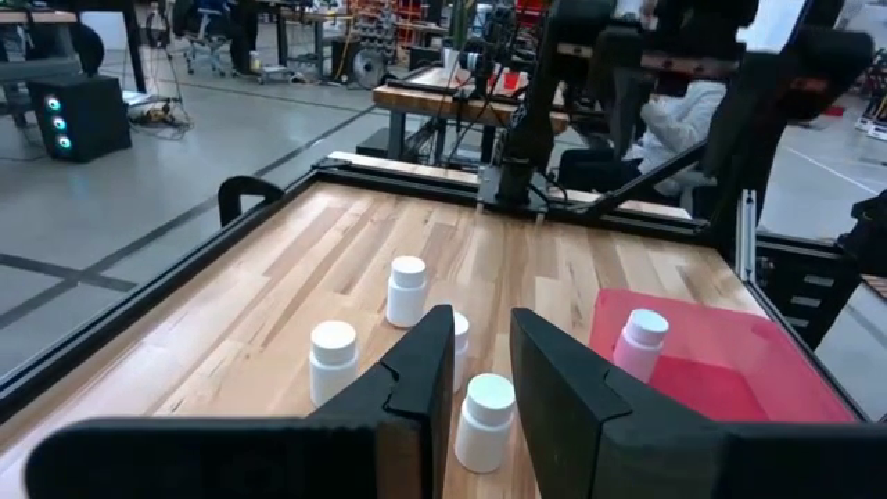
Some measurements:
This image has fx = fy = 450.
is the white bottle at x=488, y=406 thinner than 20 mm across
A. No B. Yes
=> A
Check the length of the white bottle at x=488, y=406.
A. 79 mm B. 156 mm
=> A
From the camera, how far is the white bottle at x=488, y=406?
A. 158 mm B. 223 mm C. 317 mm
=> C
